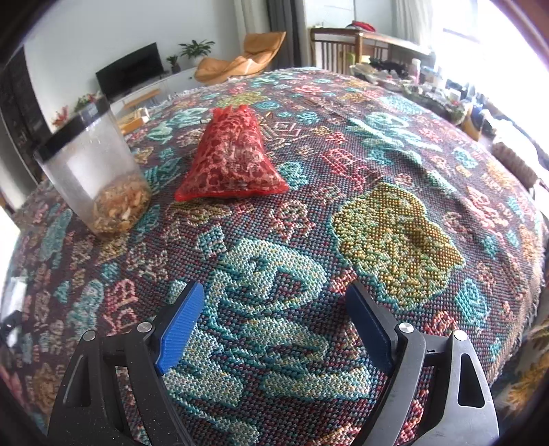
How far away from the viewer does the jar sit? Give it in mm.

Roughly 125 mm

